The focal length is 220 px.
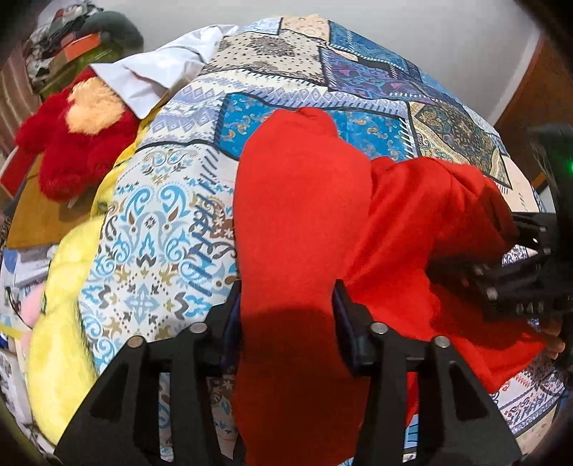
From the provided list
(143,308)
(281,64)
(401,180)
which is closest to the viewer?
(143,308)

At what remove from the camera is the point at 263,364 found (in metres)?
0.084

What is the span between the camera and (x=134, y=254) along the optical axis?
115mm

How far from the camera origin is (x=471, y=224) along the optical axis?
0.124m

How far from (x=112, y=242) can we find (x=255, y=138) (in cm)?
11.9

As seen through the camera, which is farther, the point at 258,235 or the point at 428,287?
the point at 428,287

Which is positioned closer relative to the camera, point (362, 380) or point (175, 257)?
point (362, 380)

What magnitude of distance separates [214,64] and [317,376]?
1.539 feet

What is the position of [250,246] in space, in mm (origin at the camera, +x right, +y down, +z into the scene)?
(-17, 7, 103)

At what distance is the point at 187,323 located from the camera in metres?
0.103

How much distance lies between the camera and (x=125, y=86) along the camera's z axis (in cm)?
22.7

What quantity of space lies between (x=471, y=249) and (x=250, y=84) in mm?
351

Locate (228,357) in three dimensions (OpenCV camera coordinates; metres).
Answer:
(-0.022, 0.048, 0.071)

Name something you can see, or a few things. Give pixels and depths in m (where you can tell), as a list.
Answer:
- yellow blanket (61,305)
- quilt (161,229): 0.124 m
- red garment (301,201): 0.104 m

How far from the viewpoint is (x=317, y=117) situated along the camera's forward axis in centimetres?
15.2

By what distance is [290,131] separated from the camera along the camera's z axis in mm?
121

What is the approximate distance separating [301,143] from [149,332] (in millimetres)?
137

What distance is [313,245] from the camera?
10.0 centimetres
